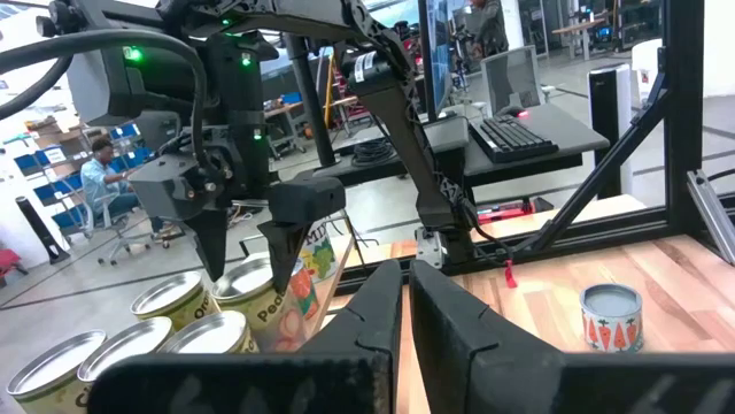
Work out how far point <136, 219> is from the camera's viewpoint. Answer in meters. 4.97
Let me know whether point <232, 59> is farther from the camera than 0.6 m. (Y/N) N.
Depth check: is point <113, 263> in front of point <603, 29> from the camera's point of view? (Y/N) Y.
Point <75, 224>: how much farther than point <655, 148> in meters? 1.85
Compute the depth of point <685, 185> in camera coordinates. Answer in meters. 0.57
